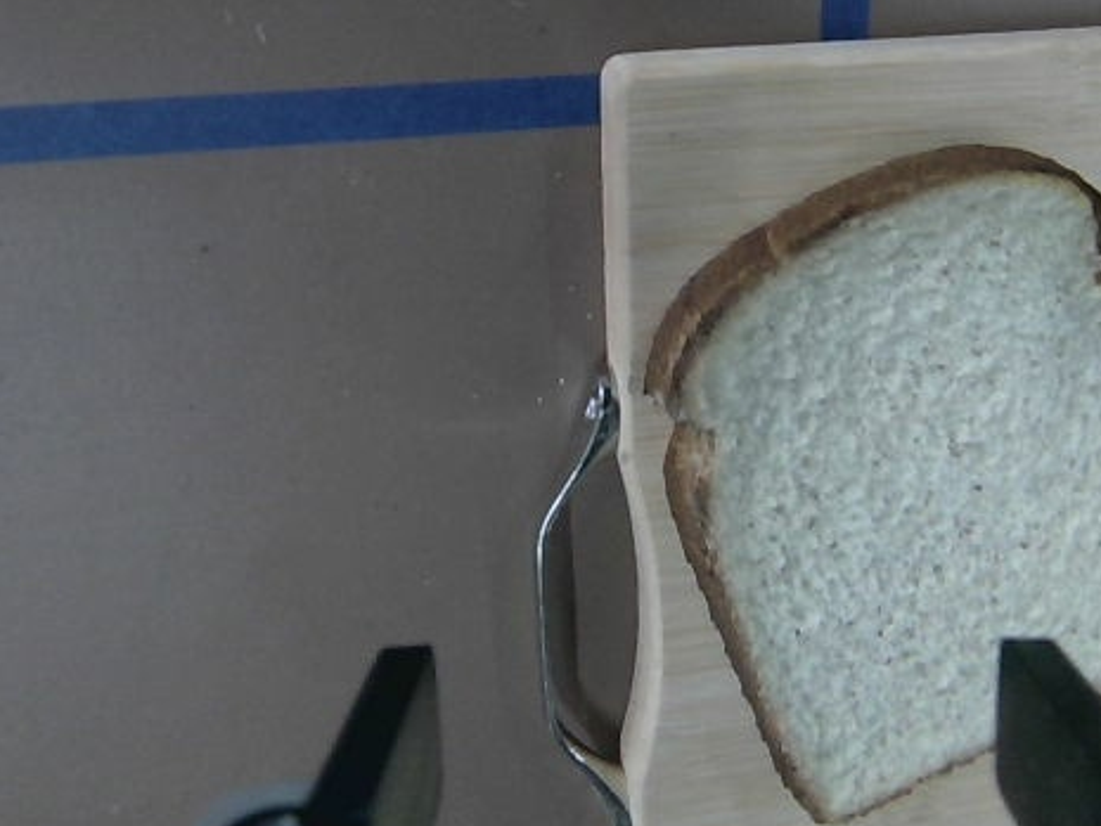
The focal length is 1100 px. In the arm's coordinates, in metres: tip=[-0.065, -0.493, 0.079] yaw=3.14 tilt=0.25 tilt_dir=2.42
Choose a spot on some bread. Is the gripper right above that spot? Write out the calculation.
Bread: at (926, 455)
Going straight down, the gripper lands at: (628, 486)
Gap right in the picture ≈ 0.058 m
Gap up in the picture ≈ 0.006 m
Picture right, in the arm's axes = (cos(yaw), sin(yaw)) = (cos(3.14), sin(3.14)) = (-1.000, 0.002)
Picture up, in the arm's axes = (-sin(yaw), cos(yaw)) = (-0.002, -1.000)
Move = gap right × picture right + gap up × picture up = 0.058 × (-1.000, 0.002) + 0.006 × (-0.002, -1.000) = (-0.058, -0.006) m
Target = tip + move = (-0.065, -0.493) + (-0.058, -0.006) = (-0.123, -0.499) m
Distance to move = √((-0.058)² + (-0.006)²) = 0.058 m
Lined up (within 0.02 m)? 0.058 ≥ 0.02, so no
